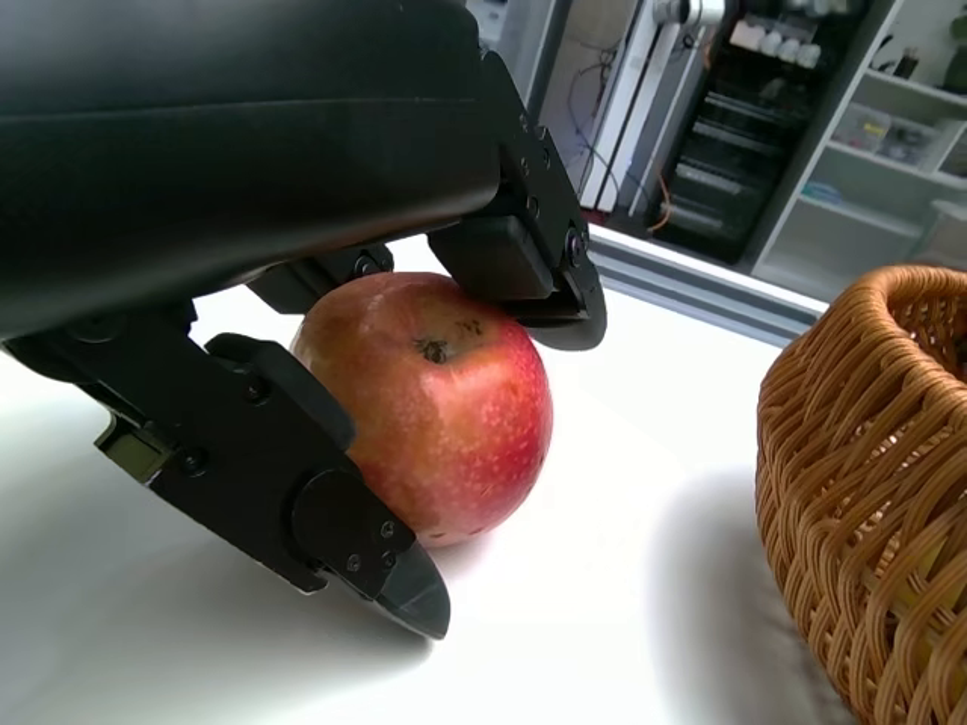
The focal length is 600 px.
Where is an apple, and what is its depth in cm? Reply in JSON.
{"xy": [438, 376], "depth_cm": 12.6}
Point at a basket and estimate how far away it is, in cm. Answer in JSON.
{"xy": [861, 476], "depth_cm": 12.3}
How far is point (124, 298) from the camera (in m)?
0.061
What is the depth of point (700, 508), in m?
0.211
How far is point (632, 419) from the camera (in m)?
0.252
